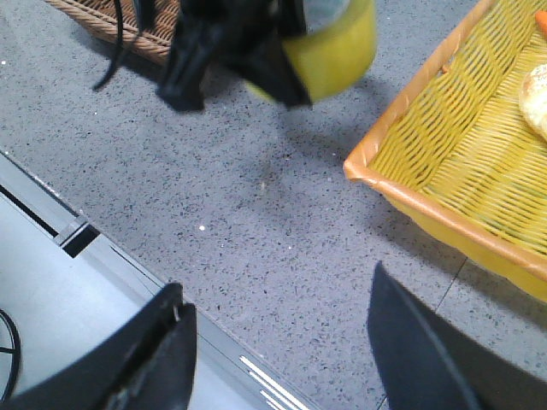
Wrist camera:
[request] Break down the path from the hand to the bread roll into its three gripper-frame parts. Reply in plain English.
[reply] The three-part move needed to put the fingertips on the bread roll is 20.1 cm right, 2.5 cm up and 24.2 cm forward.
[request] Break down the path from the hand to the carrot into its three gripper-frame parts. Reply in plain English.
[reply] The three-part move needed to put the fingertips on the carrot is 26.1 cm right, 9.1 cm up and 35.4 cm forward.
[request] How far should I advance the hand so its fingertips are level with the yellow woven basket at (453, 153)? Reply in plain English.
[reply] The remaining forward travel before the fingers are even with the yellow woven basket at (453, 153) is 23.5 cm.
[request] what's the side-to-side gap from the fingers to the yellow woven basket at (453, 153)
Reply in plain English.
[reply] The sideways correction needed to align the end effector with the yellow woven basket at (453, 153) is 14.3 cm right.
